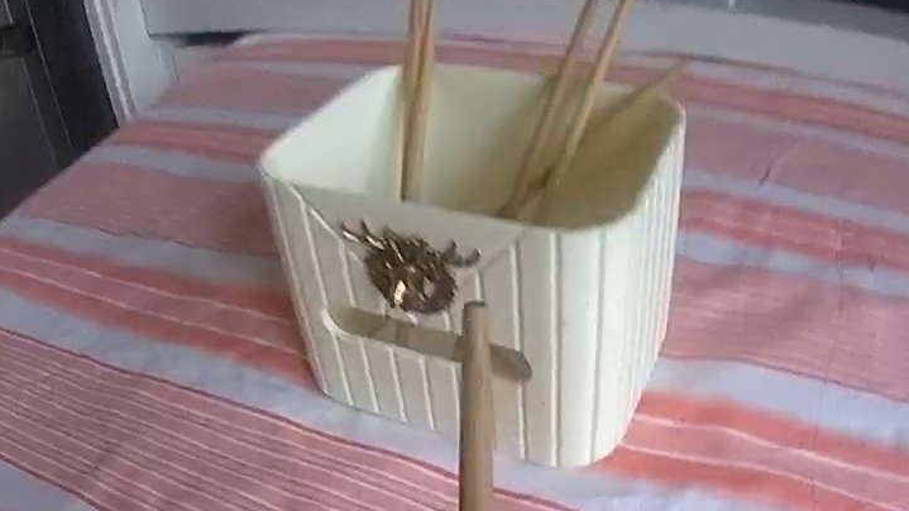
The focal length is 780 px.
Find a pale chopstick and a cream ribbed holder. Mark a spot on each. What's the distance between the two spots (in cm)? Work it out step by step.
Pale chopstick: pixel (564, 163), depth ≈ 36.4 cm
Cream ribbed holder: pixel (579, 289), depth ≈ 27.1 cm
Gap in the image plane ≈ 6.6 cm
Depth gap = 36.4 - 27.1 = 9.3 cm
Straight-line distance = sqrt(gap in the image plane^2 + depth gap^2) = sqrt(6.6^2 + 9.3^2) = 11.4 cm
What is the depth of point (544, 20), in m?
0.692
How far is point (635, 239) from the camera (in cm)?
27.3
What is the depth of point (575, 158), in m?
0.364
